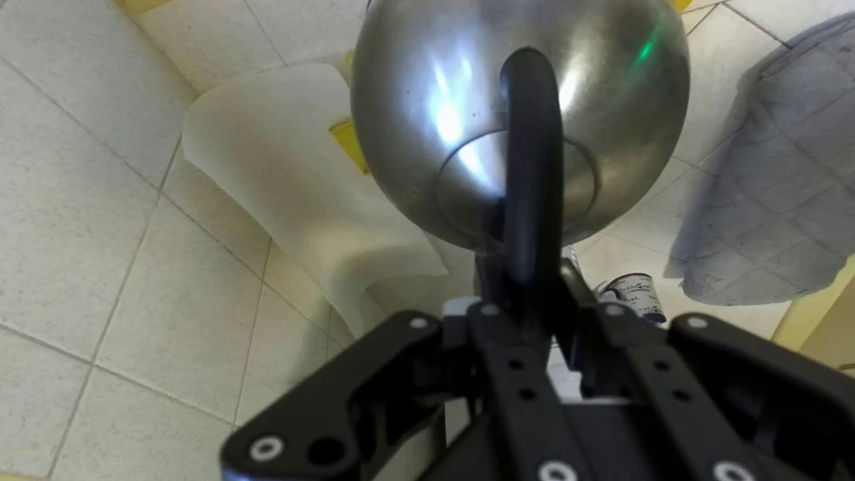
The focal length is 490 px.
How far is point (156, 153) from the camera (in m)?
0.299
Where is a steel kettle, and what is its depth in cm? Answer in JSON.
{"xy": [437, 44], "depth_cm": 20.3}
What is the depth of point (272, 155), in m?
0.375
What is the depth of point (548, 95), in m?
0.150
